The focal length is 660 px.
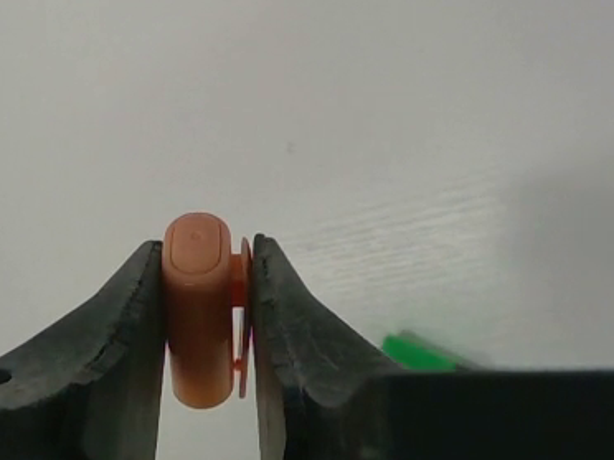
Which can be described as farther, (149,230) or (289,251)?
(149,230)

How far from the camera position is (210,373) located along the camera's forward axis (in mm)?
142

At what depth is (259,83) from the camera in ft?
1.115

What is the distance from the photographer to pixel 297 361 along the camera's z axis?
82mm

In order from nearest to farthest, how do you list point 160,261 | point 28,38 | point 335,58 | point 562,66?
point 160,261 → point 562,66 → point 335,58 → point 28,38

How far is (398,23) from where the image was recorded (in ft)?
0.995

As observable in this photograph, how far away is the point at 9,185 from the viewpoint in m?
0.440

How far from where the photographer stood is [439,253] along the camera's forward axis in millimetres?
300

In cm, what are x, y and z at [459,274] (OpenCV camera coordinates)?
(6.6, 1.9, 29.6)

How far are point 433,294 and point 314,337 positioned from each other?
218 mm

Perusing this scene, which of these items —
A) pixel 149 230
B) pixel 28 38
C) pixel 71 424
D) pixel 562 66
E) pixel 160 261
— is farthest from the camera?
pixel 28 38

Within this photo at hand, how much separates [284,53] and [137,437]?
26.0 cm

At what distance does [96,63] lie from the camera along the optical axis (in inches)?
15.58

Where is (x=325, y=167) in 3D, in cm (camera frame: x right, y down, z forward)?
(0.9, -3.1, 32.4)

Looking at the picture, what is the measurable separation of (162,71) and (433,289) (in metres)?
0.196

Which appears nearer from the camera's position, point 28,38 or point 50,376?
point 50,376

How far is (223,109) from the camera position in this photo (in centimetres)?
35.1

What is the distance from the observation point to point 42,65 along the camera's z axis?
1.380 ft

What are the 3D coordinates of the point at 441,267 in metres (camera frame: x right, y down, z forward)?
(0.059, 0.016, 0.300)

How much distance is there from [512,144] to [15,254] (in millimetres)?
332

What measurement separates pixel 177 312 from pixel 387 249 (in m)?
0.192

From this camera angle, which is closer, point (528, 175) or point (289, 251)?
point (528, 175)

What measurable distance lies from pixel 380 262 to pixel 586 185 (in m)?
0.094
